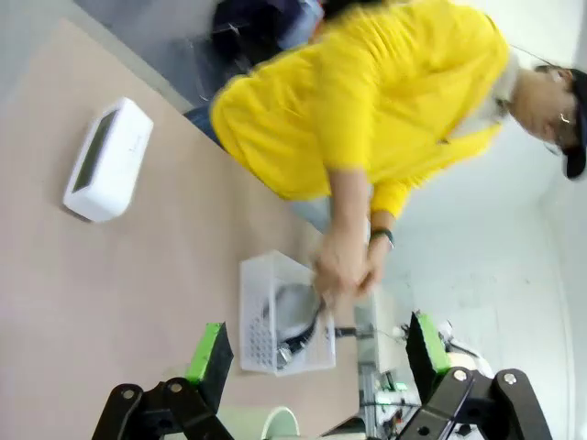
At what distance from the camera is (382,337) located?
204.7 centimetres

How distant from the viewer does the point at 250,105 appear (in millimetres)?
653

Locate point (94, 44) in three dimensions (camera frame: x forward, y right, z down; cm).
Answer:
(34.6, -28.6, -26.8)

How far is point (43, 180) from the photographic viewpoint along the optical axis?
0.276m

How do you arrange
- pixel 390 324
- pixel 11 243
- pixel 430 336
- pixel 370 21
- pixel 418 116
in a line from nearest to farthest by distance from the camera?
pixel 430 336
pixel 11 243
pixel 370 21
pixel 418 116
pixel 390 324

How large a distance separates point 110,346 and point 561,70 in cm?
96.5

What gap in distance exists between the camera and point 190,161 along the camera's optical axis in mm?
523

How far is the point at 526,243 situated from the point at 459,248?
2.608 feet

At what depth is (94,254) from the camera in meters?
0.328

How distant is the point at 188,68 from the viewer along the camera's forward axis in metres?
1.852

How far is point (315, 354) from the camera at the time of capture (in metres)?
0.679

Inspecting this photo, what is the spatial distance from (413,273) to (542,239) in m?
1.558

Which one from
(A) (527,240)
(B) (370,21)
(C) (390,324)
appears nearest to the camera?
(B) (370,21)

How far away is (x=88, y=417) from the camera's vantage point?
0.267 m

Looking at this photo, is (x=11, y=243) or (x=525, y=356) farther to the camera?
(x=525, y=356)

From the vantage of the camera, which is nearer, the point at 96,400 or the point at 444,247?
the point at 96,400

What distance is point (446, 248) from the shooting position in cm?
350.0

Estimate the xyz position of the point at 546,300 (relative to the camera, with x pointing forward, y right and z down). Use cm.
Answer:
(274.3, 257.0, 66.9)

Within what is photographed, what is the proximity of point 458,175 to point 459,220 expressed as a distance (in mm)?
811

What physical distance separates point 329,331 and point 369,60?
0.546m

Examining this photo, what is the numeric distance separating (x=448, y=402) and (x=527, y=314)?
3677mm

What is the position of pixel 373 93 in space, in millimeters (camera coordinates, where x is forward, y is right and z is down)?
(510, 125, -239)

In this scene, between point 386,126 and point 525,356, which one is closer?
point 386,126
